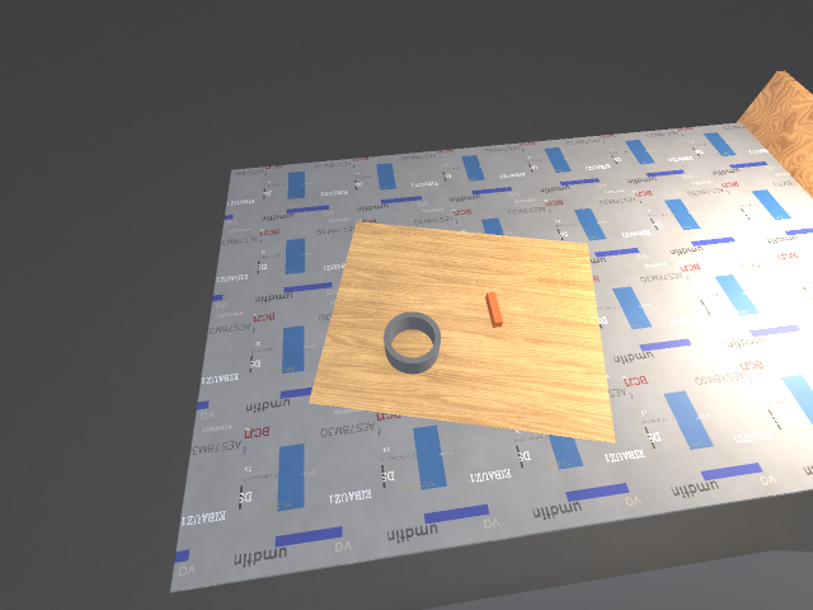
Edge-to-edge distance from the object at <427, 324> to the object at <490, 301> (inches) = 4.2
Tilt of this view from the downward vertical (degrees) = 31
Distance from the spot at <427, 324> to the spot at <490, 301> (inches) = 5.3
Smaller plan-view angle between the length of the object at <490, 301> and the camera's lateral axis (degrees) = 84
